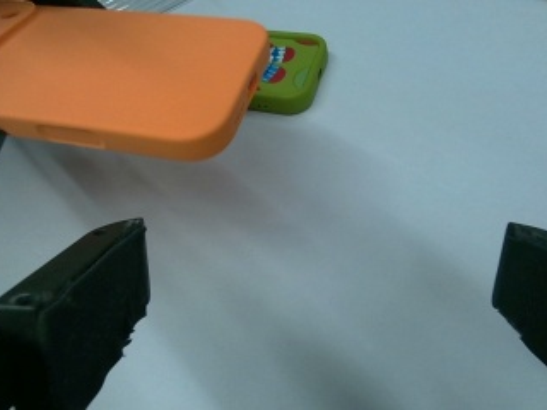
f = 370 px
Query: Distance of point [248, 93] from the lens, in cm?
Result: 13.4 cm
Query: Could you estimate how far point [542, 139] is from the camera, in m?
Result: 0.207 m
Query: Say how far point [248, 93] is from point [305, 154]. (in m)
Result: 0.090 m
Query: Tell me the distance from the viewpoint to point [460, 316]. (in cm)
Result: 15.6 cm
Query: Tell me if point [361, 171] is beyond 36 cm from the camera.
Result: nope
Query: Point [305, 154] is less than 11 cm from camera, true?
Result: nope
